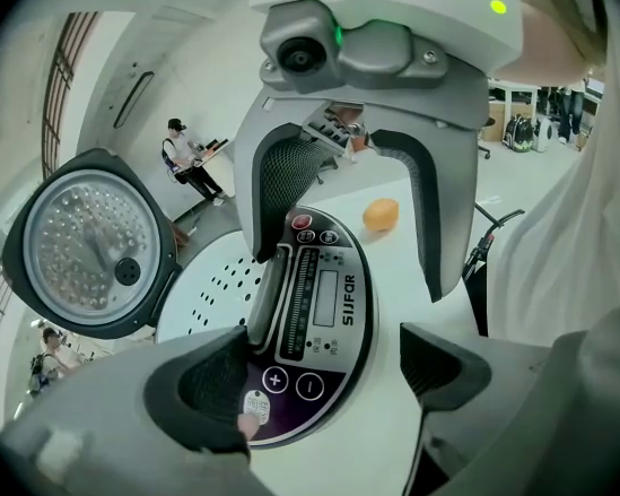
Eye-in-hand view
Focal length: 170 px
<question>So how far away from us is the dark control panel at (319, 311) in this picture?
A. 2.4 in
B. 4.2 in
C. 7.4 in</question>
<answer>B. 4.2 in</answer>
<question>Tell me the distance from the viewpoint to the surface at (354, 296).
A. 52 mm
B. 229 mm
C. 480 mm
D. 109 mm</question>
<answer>D. 109 mm</answer>
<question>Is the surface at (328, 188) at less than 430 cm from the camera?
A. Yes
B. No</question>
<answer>A. Yes</answer>
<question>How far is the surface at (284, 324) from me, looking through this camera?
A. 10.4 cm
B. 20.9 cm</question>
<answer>A. 10.4 cm</answer>
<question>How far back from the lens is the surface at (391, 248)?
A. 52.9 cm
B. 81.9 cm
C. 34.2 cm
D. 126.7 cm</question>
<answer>C. 34.2 cm</answer>
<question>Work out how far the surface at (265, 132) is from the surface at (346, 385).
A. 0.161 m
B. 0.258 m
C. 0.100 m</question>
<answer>A. 0.161 m</answer>
